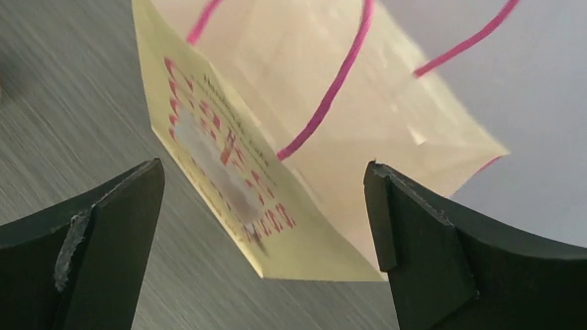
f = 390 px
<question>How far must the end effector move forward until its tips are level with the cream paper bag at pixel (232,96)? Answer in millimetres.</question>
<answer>51 millimeters in the pointing direction.</answer>
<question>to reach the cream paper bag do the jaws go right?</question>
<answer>No.</answer>
